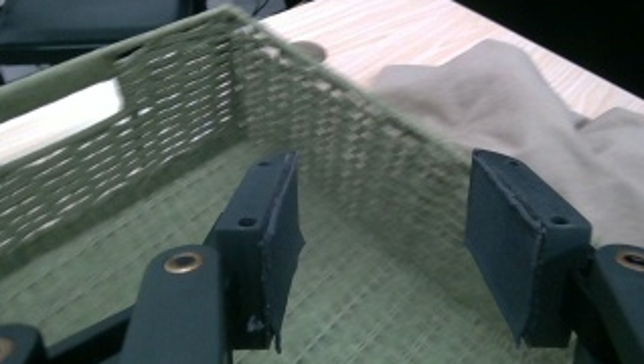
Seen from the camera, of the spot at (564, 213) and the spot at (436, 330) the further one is the spot at (436, 330).
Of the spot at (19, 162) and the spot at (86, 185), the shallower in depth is the spot at (19, 162).
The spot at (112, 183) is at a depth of 12.8 in.
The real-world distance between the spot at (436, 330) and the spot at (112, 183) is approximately 9.9 in.
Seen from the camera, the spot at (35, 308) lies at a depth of 11.2 in.
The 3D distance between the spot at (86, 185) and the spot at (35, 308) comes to 3.3 in.
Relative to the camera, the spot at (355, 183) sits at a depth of 12.3 in.
